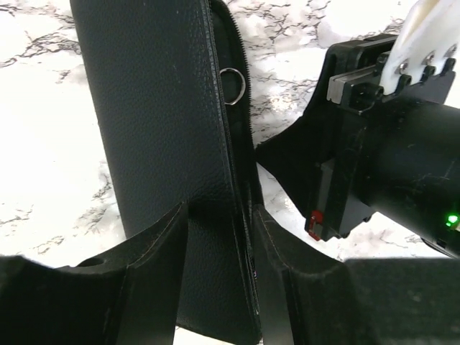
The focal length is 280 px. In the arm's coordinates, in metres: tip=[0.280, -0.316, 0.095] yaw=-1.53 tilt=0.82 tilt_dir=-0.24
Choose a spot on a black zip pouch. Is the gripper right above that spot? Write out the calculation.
Black zip pouch: pixel (167, 65)
Going straight down, the gripper lands at: (219, 211)
Gap right in the picture ~ -0.025 m
Gap up in the picture ~ 0.074 m
Picture right, in the arm's axes = (cos(yaw), sin(yaw)) = (cos(-1.53), sin(-1.53)) = (0.041, -0.999)
Picture up, in the arm's axes = (-sin(yaw), cos(yaw)) = (0.999, 0.041)
Move = gap right * picture right + gap up * picture up = -0.025 * (0.041, -0.999) + 0.074 * (0.999, 0.041) = (0.073, 0.028) m
Target = tip + move = (0.280, -0.316) + (0.073, 0.028) = (0.353, -0.288) m
Distance to move = sqrt(0.073**2 + 0.028**2) = 0.078 m
Lined up (within 0.02 m)? 0.078 >= 0.02, so no
